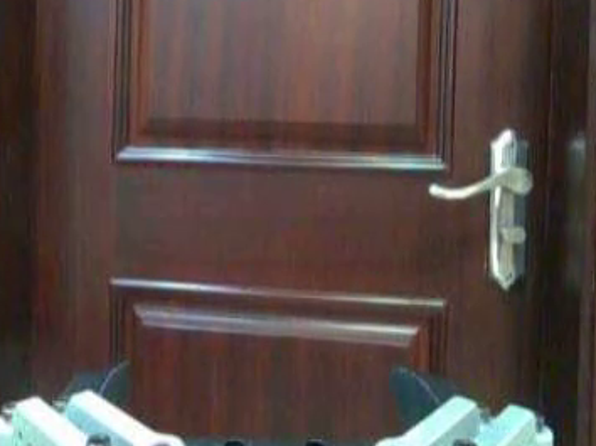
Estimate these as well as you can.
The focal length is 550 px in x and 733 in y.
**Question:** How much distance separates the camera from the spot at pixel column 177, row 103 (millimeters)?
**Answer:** 719 mm

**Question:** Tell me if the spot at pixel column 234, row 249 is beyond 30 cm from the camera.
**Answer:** yes

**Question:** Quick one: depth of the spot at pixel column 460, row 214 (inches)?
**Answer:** 28 in

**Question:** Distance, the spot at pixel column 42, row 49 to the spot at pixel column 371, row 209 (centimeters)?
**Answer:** 47 cm

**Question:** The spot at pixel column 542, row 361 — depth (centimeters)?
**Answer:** 70 cm

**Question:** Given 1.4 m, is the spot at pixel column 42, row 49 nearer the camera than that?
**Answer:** yes

